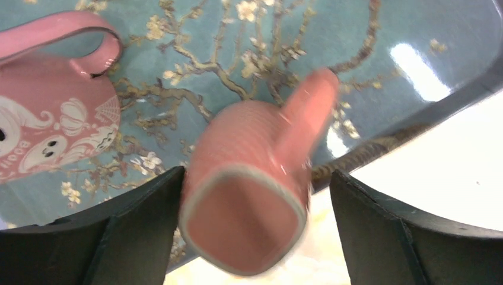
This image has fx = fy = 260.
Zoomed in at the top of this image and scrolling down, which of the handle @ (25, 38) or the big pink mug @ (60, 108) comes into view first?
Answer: the handle
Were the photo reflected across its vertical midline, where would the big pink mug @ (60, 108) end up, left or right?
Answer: right
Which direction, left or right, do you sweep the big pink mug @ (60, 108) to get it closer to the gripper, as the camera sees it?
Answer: right
